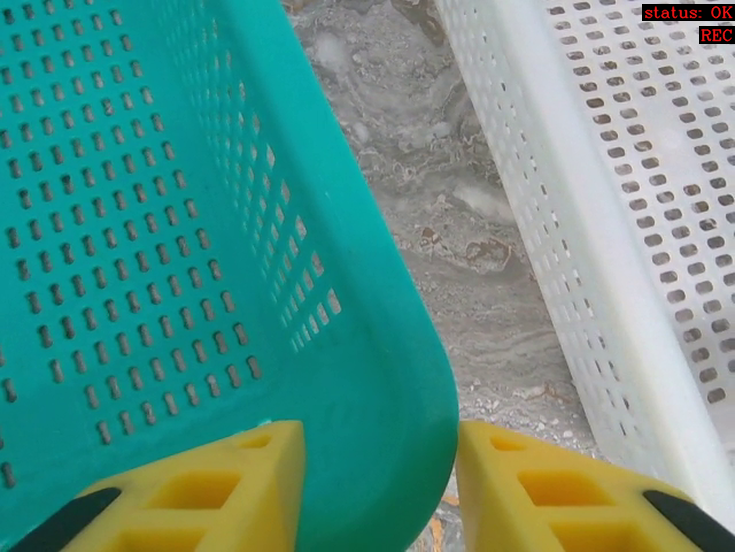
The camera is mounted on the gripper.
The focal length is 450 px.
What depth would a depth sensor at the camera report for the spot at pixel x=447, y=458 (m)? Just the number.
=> 0.089
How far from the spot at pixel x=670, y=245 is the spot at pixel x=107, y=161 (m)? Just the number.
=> 0.268
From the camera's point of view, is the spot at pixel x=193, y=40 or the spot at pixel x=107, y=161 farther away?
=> spot at pixel x=107, y=161
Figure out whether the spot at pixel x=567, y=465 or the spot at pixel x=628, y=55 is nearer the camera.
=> spot at pixel x=567, y=465
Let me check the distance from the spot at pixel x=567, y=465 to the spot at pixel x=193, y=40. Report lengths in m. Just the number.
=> 0.181
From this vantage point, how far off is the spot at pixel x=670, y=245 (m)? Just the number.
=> 0.217
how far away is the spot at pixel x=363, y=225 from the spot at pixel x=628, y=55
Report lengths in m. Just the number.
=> 0.227
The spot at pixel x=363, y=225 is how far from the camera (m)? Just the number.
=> 0.096
